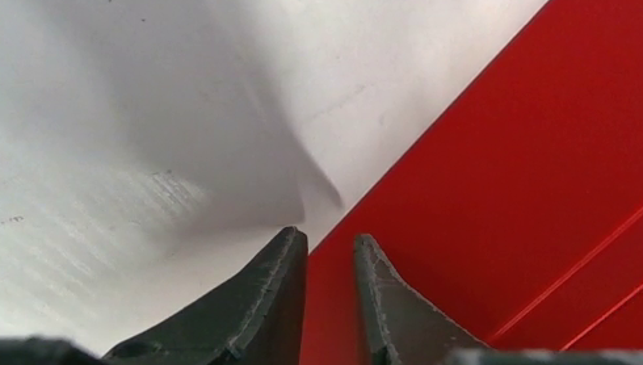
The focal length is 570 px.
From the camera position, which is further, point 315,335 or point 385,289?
point 315,335

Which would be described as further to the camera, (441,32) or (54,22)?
(441,32)

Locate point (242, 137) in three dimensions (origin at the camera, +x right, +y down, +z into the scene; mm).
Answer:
(-18, -10, 131)

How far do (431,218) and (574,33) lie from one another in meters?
0.054

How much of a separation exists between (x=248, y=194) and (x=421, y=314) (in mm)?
67

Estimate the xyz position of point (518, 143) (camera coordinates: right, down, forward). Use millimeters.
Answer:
(46, -9, 128)

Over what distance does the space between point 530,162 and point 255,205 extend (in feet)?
0.224

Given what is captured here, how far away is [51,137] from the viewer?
115 millimetres

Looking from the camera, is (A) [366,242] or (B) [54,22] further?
(A) [366,242]

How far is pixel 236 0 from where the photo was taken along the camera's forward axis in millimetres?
108

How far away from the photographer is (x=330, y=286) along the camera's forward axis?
0.159 metres

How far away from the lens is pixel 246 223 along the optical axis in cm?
15.0

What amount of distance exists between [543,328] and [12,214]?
0.375 feet

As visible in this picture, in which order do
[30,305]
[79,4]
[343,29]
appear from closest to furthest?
[79,4] < [343,29] < [30,305]

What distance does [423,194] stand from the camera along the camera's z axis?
144 millimetres

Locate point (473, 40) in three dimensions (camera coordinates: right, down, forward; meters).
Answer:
(0.037, -0.034, 0.134)

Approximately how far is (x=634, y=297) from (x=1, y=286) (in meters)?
0.138

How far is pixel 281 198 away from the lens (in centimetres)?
14.9

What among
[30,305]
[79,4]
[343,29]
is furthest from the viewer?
[30,305]

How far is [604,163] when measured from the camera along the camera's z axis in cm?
11.3

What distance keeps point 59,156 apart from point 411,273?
8.4 centimetres

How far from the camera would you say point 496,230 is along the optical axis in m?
0.127

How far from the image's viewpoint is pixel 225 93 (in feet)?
0.397
